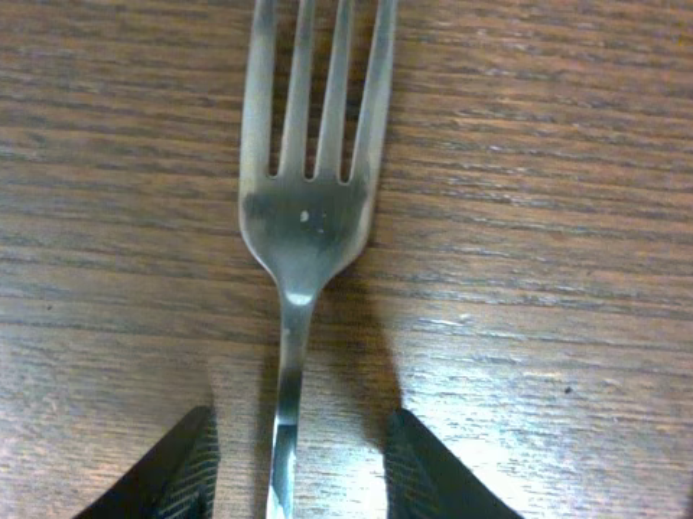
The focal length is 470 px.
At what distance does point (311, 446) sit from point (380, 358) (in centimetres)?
2.4

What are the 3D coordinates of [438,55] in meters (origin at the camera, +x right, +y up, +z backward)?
(0.016, 0.035, -0.083)

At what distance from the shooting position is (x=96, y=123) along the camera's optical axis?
0.079 meters

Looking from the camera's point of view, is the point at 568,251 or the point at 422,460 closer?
the point at 422,460

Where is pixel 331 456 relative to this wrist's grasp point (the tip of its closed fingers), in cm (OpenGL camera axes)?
(0.7, -0.7, -0.5)

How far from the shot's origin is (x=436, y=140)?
0.282 ft

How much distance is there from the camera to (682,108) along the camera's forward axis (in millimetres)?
89

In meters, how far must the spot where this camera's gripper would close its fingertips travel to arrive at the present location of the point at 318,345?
0.018

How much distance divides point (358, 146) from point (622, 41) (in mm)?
48

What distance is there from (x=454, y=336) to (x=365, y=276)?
22 millimetres

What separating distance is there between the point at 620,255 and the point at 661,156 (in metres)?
0.019

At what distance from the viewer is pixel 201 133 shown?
3.21 inches

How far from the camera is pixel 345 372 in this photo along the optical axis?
0.095 meters

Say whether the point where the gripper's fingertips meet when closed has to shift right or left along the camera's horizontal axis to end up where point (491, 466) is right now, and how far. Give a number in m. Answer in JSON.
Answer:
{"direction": "right", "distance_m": 0.041}

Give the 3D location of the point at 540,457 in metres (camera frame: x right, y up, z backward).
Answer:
(0.041, -0.042, -0.104)

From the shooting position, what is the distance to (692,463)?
0.107 meters

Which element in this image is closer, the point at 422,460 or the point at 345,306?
the point at 422,460

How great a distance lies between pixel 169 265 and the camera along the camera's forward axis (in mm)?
86

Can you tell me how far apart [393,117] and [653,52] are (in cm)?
4.6

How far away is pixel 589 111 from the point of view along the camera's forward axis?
88 mm

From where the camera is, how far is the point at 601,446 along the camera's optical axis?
4.10 inches

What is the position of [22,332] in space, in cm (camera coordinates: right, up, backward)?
(-6.5, -1.5, -8.7)
